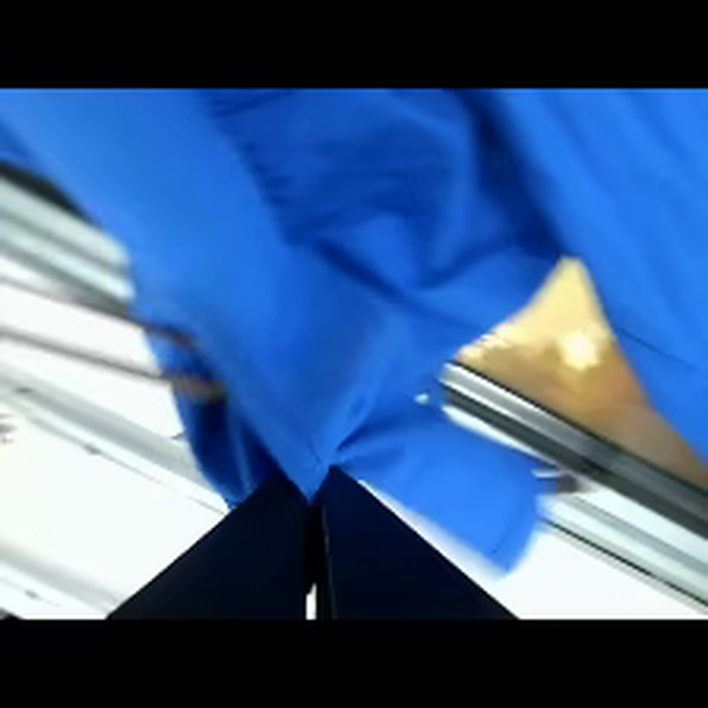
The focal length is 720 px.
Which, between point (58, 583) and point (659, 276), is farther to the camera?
point (58, 583)

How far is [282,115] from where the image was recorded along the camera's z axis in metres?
0.352

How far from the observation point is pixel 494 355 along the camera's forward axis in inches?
17.05

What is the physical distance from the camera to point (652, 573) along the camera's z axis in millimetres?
471

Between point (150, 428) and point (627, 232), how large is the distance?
12.07 inches

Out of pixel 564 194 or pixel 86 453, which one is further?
pixel 86 453

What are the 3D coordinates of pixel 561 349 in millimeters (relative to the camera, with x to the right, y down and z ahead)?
(149, -25, 427)

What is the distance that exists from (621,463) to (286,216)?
0.257 metres

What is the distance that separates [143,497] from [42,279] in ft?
0.525

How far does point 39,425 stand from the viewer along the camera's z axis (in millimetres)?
492

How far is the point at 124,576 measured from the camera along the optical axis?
52.9cm

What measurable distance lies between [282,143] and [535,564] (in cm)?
31.2

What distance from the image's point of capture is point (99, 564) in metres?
0.528

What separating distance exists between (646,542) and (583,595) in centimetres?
5.5

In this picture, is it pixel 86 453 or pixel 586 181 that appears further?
pixel 86 453

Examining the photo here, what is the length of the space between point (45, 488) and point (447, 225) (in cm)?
32.9

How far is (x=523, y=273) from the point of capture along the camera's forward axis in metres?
0.384

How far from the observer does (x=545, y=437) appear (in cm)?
44.8

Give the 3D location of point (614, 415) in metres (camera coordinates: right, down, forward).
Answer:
(0.185, 0.015, 0.438)

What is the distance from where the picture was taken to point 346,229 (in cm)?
36.9

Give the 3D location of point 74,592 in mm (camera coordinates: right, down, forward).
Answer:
(-173, 150, 541)
